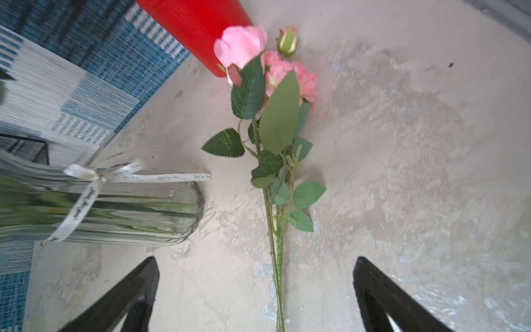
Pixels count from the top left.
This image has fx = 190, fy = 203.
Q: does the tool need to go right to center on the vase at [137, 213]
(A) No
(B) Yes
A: (A)
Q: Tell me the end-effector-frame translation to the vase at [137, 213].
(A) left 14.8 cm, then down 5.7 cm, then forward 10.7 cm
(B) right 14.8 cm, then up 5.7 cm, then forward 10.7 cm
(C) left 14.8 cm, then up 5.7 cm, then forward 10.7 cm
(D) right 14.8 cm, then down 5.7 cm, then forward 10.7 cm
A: (A)
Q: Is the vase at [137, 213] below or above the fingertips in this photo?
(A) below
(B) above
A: (B)
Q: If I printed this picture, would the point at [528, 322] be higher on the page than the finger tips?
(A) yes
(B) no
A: (B)
